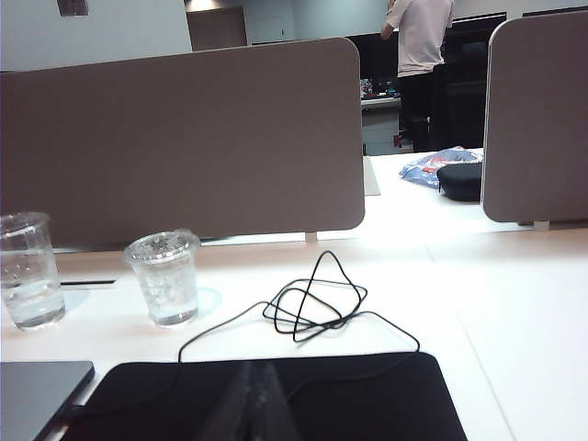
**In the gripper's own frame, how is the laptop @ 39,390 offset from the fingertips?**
10in left, 11in down, 8in forward

